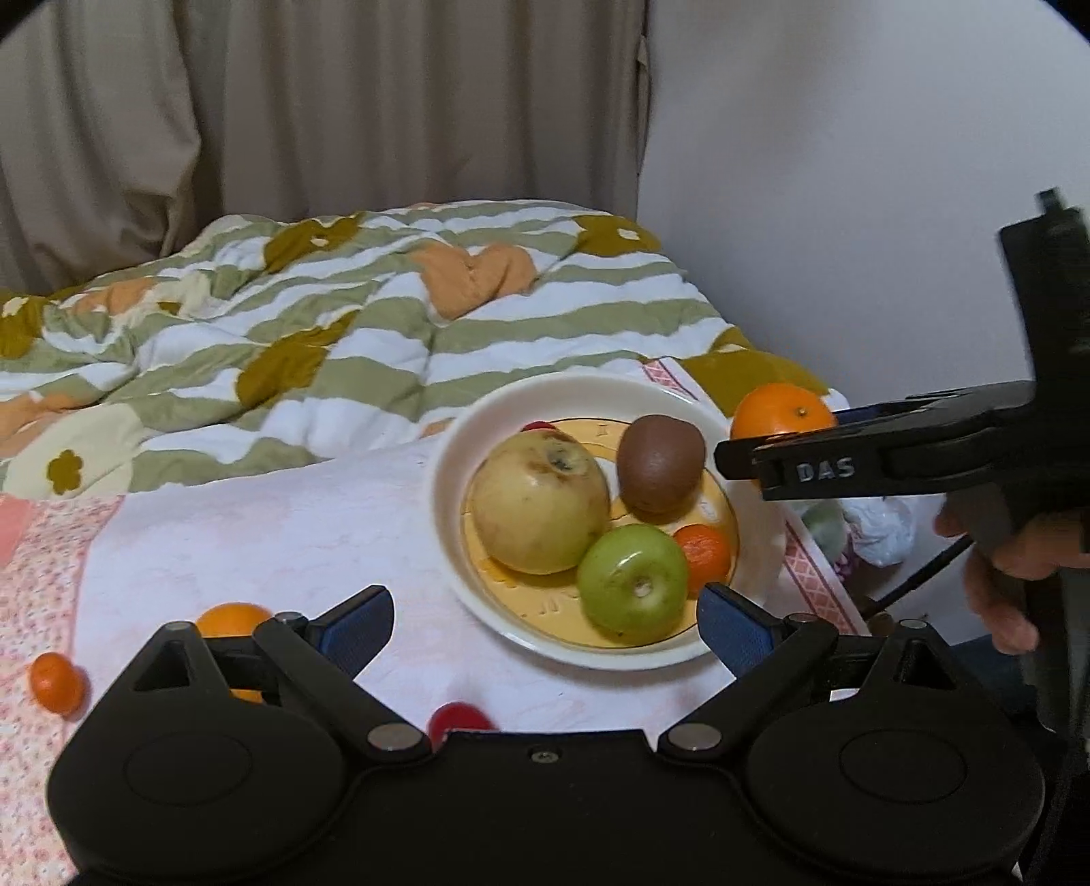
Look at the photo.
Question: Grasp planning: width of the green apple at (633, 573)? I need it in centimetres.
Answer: 4.9 cm

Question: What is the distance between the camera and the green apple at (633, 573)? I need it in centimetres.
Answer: 21.4 cm

